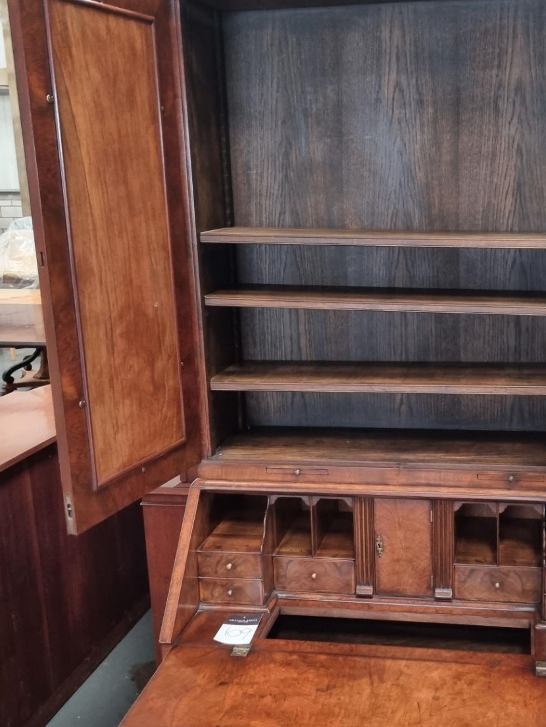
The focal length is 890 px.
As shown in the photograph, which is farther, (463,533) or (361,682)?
(463,533)

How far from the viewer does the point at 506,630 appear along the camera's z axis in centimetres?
206

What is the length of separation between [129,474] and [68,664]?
124 centimetres

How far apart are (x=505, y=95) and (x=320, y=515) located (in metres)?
1.04

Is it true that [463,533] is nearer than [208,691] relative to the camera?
No

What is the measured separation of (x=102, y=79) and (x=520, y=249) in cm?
92

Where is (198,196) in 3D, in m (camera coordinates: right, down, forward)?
(-0.15, -0.36, 1.95)

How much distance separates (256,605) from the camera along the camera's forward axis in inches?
77.0

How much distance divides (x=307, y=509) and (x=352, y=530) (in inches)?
7.2

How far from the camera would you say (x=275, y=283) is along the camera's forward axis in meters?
2.20

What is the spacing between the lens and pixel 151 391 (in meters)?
1.82

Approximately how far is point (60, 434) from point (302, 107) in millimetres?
993

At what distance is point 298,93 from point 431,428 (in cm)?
85

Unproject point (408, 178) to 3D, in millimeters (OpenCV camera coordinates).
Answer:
(315, -426, 2068)

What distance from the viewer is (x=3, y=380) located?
525cm

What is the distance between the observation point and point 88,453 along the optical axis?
164cm

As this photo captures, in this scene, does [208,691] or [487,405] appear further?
[487,405]

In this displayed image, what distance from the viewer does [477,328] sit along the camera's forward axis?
2087 mm

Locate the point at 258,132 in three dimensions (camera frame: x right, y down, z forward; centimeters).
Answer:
(-3, -54, 215)

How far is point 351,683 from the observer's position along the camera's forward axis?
5.42 feet

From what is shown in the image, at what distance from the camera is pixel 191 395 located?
196 cm
